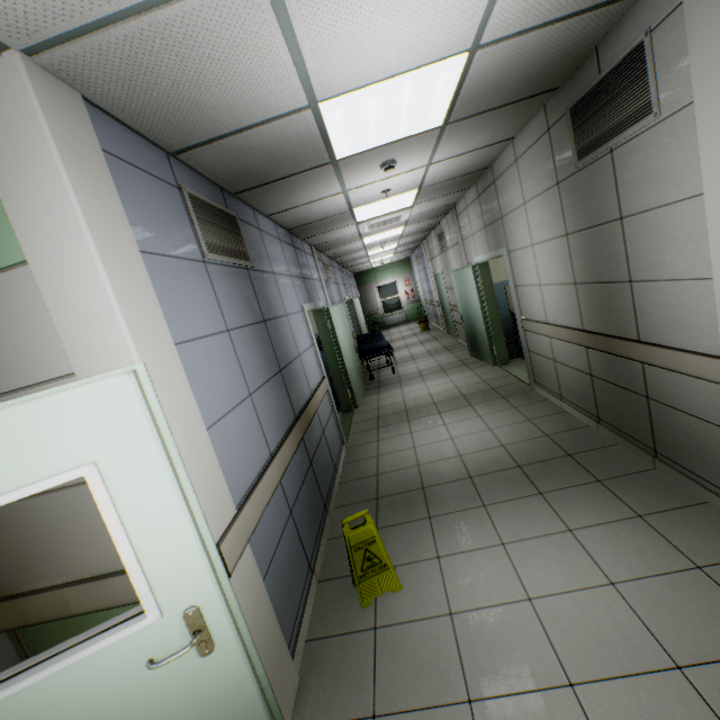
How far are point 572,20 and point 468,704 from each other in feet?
12.5

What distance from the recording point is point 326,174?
350 cm

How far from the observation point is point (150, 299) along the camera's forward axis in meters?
1.72

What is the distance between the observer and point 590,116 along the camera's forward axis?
109 inches

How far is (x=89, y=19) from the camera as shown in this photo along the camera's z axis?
1294 millimetres

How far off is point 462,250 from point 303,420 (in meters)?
5.59

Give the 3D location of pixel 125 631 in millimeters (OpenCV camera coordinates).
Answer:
(-888, 1028, 1362)

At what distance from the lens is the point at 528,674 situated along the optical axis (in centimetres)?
186

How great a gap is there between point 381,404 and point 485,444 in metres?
2.84

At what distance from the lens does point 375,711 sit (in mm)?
1888

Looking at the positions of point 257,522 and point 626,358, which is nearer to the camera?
point 257,522

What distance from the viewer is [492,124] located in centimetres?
341

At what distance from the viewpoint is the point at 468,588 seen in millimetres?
2447

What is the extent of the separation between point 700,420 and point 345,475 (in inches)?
134

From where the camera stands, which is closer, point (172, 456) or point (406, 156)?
point (172, 456)

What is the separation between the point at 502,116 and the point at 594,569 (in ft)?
12.2

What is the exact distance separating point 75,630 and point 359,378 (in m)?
6.21

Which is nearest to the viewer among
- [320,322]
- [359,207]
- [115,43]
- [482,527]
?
[115,43]

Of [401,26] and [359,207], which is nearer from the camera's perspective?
[401,26]

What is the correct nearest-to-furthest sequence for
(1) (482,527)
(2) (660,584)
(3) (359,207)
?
(2) (660,584) < (1) (482,527) < (3) (359,207)

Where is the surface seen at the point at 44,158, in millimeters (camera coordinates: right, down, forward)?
(-1229, -787, 1402)

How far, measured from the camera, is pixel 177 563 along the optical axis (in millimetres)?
1424

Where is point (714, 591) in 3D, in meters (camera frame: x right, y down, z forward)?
(1.97, 1.28, 2.00)
